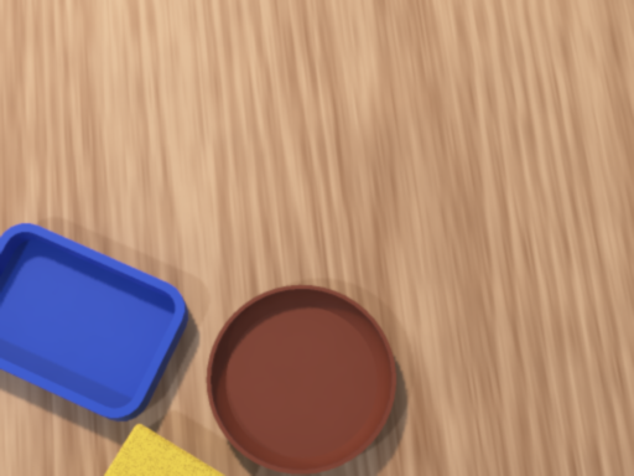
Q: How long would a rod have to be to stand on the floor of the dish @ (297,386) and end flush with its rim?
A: 0.013 m.
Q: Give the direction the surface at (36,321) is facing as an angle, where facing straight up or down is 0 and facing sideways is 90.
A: 0°.
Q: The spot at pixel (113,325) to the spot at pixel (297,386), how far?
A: 0.115 m.
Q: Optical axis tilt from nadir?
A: 16°.
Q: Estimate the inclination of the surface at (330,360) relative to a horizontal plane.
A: 0°.
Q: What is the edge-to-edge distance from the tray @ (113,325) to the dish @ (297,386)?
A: 0.022 m.
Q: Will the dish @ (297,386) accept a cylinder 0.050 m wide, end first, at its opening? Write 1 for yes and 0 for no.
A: 1
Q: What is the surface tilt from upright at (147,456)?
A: 90°.
